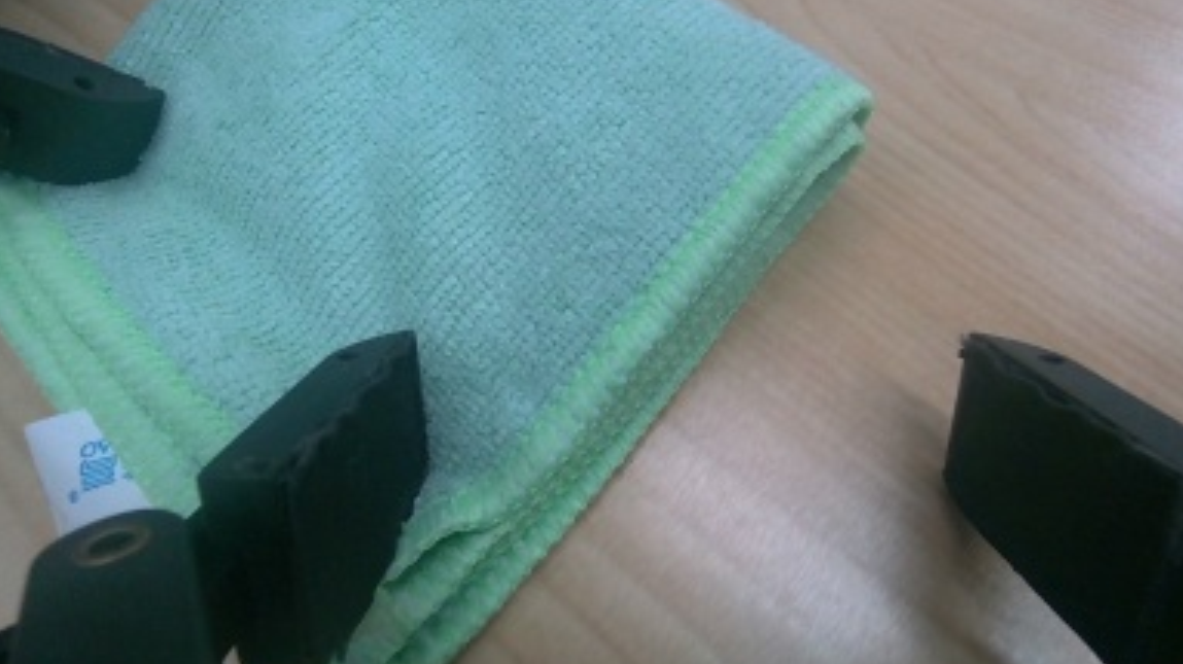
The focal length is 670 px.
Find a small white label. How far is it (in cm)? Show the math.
Position in the image: (91, 489)
Opposite edges: (41, 481), (117, 456)
Size in pixels = sqrt((117 - 41)^2 + (481 - 456)^2) = 80 px
Physical size ≈ 1.1 cm
Depth = focal length * physical size / size in pixels = 670 * 1.1 / 80 = 9.2 cm
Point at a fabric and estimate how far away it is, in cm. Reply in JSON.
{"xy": [505, 159], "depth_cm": 9.5}
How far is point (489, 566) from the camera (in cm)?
8.5
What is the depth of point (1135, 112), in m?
0.134
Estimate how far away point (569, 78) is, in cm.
9.6
